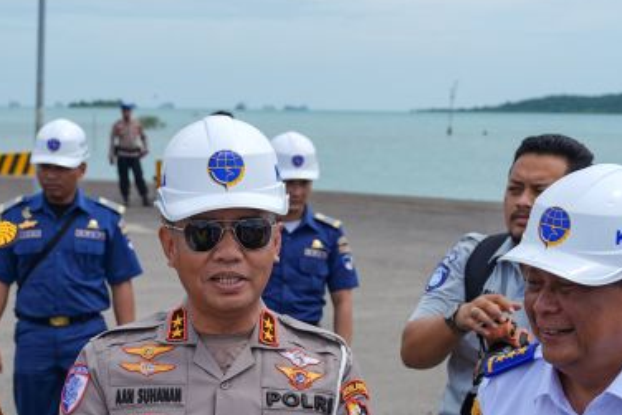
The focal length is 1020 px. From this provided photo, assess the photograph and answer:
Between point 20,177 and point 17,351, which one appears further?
point 20,177

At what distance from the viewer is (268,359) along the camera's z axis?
8.89ft

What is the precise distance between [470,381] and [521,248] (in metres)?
1.25

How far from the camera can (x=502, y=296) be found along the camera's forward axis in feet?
11.6

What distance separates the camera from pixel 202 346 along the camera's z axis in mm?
2712

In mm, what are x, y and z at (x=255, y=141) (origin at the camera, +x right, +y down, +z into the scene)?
(-155, -182, 2832)

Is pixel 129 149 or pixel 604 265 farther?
pixel 129 149

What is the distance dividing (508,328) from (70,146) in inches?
171

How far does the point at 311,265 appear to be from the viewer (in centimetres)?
679

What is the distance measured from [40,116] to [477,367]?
1804cm

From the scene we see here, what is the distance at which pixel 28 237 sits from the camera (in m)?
6.45

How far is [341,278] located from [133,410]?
14.4 ft

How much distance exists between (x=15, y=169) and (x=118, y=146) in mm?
8232

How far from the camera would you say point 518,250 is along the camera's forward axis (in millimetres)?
2749

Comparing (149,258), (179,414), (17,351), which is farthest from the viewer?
(149,258)

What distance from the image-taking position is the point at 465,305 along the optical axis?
354 cm

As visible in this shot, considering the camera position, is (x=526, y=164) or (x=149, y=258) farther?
(x=149, y=258)

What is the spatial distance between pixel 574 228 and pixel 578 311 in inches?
8.4

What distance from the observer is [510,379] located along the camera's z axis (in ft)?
9.05

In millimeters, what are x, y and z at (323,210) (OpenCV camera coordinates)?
(246, 75, 20876)

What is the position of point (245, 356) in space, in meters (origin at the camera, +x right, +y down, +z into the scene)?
(-0.17, 0.40, 2.69)

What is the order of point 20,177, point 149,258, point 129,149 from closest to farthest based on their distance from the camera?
point 149,258 < point 129,149 < point 20,177

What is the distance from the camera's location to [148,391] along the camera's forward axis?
261 centimetres
